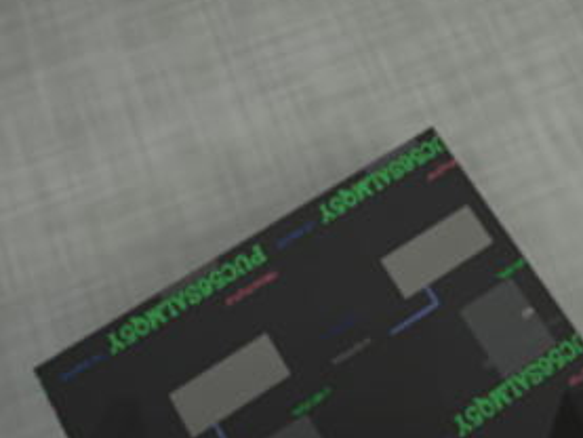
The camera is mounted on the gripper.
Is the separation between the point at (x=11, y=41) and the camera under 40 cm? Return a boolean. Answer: True
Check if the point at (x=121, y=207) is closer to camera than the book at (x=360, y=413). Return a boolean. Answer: False
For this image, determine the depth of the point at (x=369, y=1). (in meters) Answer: Somewhere near 0.212 m.
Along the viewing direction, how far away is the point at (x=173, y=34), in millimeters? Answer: 213 mm, roughly.
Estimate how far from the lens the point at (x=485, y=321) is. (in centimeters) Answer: Depth: 15.5 cm.
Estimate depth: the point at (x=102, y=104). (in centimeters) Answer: 20.8 cm from the camera.
